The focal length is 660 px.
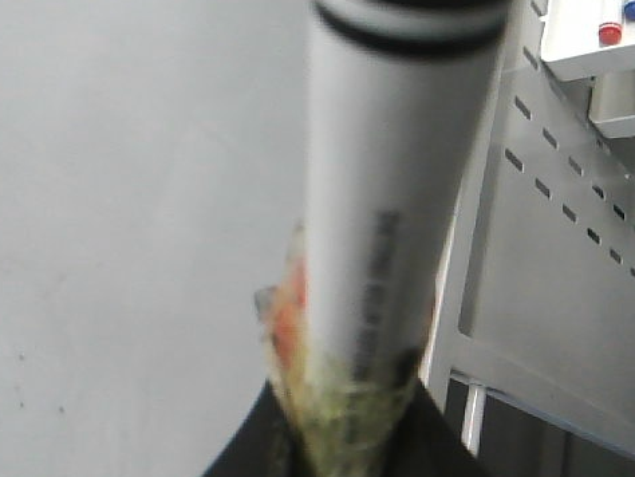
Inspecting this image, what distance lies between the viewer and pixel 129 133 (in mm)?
230

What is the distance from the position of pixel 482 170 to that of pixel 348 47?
34.0cm

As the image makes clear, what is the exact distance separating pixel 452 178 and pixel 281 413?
49mm

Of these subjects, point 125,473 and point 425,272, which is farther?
point 125,473

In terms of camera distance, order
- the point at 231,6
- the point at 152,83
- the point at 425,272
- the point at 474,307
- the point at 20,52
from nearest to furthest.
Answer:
the point at 425,272 → the point at 20,52 → the point at 152,83 → the point at 231,6 → the point at 474,307

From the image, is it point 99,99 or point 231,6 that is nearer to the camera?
point 99,99

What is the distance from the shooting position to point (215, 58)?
25.7 cm

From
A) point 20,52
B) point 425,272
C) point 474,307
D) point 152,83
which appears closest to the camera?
point 425,272

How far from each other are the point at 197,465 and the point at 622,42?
1.232 ft

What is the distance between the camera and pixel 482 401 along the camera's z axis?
1.202 ft

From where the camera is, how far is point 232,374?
252 millimetres

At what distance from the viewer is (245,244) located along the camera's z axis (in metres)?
0.261

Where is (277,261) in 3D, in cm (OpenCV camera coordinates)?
(-1.6, 1.0, 27.1)

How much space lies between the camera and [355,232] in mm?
64

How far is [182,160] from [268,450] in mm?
173

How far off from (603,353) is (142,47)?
410 mm

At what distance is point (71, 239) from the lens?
0.700 ft

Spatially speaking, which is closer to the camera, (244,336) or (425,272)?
(425,272)

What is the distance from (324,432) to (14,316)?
0.143 meters

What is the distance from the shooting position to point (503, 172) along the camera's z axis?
41.3 cm

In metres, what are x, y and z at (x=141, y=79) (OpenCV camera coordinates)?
(-0.061, -0.055, 0.234)

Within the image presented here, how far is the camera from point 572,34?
1.514ft

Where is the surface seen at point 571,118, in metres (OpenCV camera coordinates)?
(0.191, -0.090, 0.490)
